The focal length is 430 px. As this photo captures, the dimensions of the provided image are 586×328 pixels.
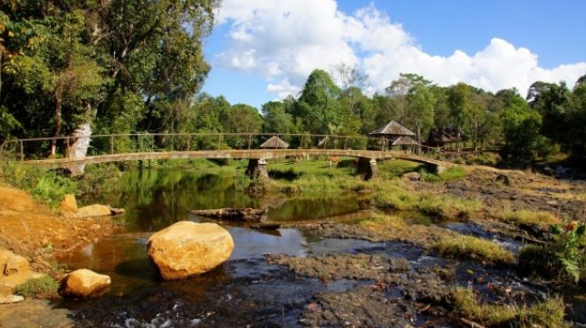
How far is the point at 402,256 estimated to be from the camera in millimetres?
14083

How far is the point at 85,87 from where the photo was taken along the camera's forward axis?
2392 centimetres

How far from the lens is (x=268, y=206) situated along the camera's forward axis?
25.6 meters

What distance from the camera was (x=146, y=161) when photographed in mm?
59529

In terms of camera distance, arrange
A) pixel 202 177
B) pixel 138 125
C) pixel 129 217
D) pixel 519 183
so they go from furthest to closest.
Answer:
pixel 138 125, pixel 202 177, pixel 519 183, pixel 129 217

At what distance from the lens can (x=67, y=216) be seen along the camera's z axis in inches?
658

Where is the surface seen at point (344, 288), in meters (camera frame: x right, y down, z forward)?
(1.32, 3.20, 10.95)

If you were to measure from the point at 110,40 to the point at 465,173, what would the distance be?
1219 inches

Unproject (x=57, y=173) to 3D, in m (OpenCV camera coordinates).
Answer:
(-12.81, 0.54, 23.28)

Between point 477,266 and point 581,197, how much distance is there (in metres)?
18.9

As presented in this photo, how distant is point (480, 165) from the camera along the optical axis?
45380mm

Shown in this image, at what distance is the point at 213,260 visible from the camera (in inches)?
457

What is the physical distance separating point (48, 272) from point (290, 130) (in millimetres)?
68591

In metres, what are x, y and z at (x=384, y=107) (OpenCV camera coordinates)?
(16.08, -9.81, 74.45)

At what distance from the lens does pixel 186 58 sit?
100.0 feet

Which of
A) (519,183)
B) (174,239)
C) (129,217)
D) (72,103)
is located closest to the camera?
(174,239)

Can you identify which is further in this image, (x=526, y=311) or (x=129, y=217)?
(x=129, y=217)

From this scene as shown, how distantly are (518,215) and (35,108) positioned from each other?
27.5 metres

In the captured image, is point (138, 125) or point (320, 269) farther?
point (138, 125)

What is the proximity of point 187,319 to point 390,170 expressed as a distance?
34.5m

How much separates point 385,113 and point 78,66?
56746 millimetres

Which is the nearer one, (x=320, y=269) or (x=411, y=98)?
(x=320, y=269)

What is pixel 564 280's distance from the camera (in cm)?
1122
